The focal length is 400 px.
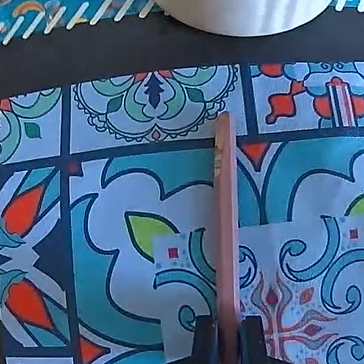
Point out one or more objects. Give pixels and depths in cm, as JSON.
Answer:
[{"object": "pink chopstick", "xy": [227, 227], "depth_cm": 12.5}]

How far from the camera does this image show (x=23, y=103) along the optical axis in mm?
146

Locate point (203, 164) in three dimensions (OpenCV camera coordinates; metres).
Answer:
(0.007, -0.006, 0.135)

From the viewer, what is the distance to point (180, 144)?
0.450 ft

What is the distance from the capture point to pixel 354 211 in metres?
0.127

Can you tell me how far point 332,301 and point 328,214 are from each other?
2.9 cm

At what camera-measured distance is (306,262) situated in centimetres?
12.4

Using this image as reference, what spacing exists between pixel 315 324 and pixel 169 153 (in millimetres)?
75

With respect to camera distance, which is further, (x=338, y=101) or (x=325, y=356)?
(x=338, y=101)

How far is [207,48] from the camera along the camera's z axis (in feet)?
0.477

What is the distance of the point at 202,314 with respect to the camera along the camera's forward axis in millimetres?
123

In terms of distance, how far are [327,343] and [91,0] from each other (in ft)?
0.529

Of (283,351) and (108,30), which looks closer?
(283,351)

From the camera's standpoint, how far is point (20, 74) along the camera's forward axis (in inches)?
5.90

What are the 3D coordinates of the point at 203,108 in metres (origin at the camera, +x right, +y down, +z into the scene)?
(0.007, -0.026, 0.140)

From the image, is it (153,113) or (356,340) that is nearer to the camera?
(356,340)

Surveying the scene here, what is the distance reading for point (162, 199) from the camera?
5.24 inches

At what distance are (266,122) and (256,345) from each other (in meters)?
0.076
